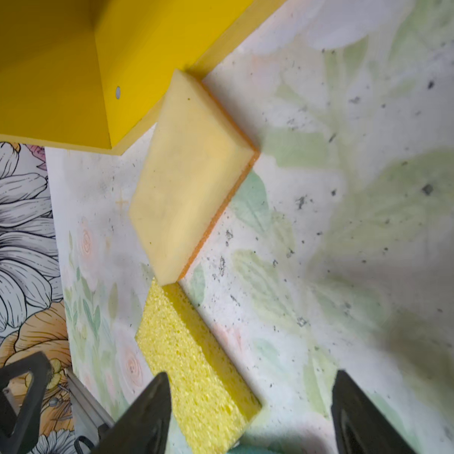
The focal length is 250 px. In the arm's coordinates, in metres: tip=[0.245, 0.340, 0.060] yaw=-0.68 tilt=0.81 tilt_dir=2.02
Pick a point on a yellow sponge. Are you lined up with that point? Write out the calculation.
Yellow sponge: pixel (216, 405)
Where the gripper would land if lowered straight down: (313, 334)
Gap right in the picture ≈ -0.057 m
Gap up in the picture ≈ -0.059 m
Picture right, in the arm's axes = (cos(yaw), sin(yaw)) = (cos(-0.68), sin(-0.68)) = (0.778, -0.629)
Picture up, in the arm's axes = (-sin(yaw), cos(yaw)) = (0.629, 0.778)
Move = gap right × picture right + gap up × picture up = -0.057 × (0.778, -0.629) + (-0.059) × (0.629, 0.778) = (-0.081, -0.010) m
Target = tip + move = (0.245, 0.340) + (-0.081, -0.010) = (0.164, 0.330) m
Distance to move = √((-0.081)² + (-0.010)²) = 0.082 m
Lined up (within 0.02 m)? 0.082 ≥ 0.02, so no
